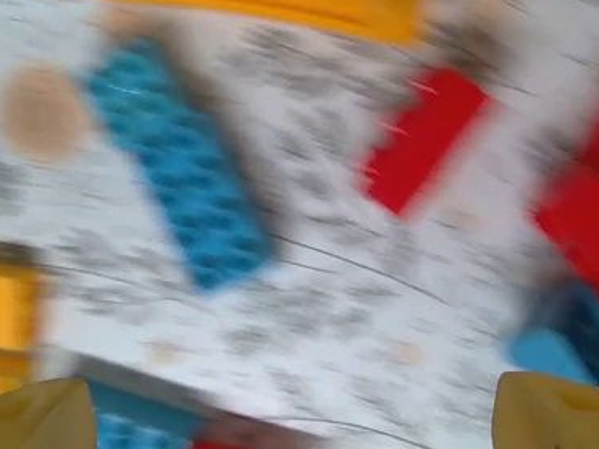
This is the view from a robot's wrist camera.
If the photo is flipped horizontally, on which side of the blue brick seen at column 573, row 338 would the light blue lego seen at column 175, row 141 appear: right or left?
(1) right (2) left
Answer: 1
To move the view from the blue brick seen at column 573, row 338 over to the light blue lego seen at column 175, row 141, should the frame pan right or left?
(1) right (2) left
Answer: 2
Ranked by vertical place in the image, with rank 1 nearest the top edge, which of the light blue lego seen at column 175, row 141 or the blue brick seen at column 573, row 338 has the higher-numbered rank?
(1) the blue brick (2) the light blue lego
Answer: 1
